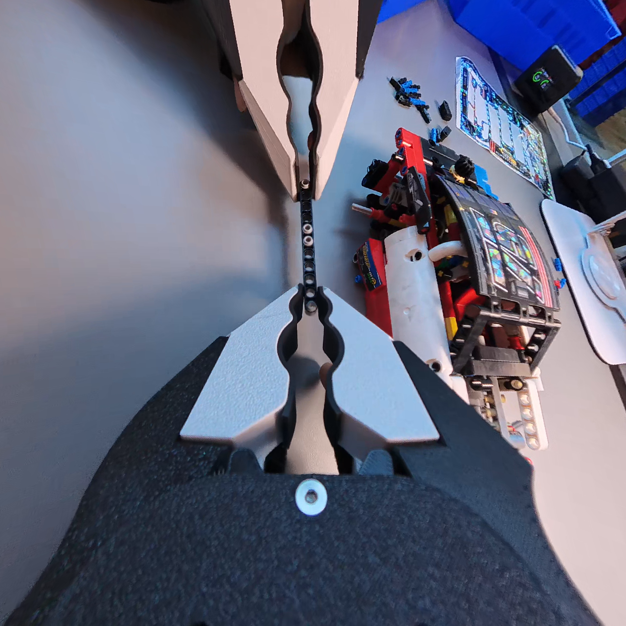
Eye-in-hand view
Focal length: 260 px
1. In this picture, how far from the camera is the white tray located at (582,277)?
Roughly 33.8 cm.
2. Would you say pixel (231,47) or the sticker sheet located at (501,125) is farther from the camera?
The sticker sheet located at (501,125).
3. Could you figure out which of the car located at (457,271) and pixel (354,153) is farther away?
Pixel (354,153).
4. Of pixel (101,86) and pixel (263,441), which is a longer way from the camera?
Pixel (101,86).
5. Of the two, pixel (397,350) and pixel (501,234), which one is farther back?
Pixel (501,234).
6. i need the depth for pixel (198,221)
Roughly 15.1 cm.
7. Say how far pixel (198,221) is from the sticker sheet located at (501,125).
Roughly 46.2 cm.
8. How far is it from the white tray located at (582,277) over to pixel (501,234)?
Roughly 30.4 cm.
